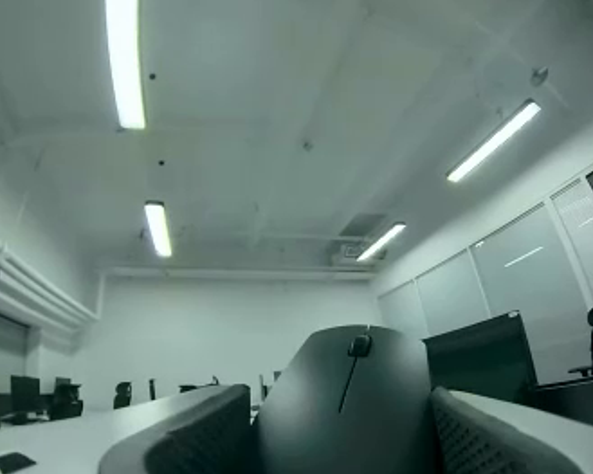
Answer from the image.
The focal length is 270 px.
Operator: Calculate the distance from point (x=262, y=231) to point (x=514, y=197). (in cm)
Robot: My estimate is 452.9 cm.
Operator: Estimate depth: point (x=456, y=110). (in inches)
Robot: Somewhere near 132.3 in.
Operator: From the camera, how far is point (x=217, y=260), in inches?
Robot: I'd say 235.4 in.
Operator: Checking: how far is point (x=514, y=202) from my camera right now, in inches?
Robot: The depth is 127.7 in.
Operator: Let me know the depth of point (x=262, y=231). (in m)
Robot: About 5.563 m from the camera.
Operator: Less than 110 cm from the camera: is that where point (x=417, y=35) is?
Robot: no
